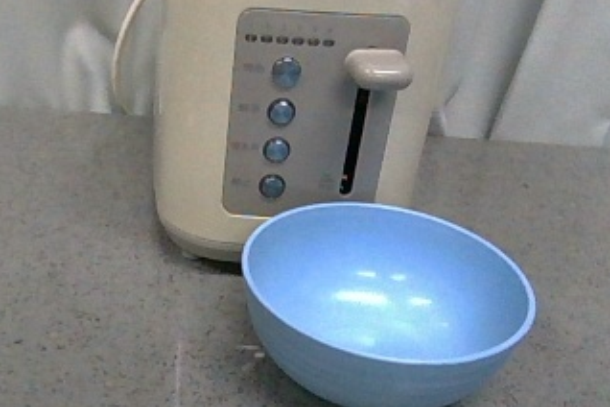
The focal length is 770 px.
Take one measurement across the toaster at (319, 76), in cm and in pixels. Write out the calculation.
Real span ≈ 15.0 cm
Edge pixels: (157, 68), (439, 83)
Span in pixels = √((439 - 157)² + (83 - 68)²) = 282 px
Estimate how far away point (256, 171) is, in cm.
41.4
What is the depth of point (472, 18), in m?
0.63
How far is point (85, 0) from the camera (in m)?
0.63
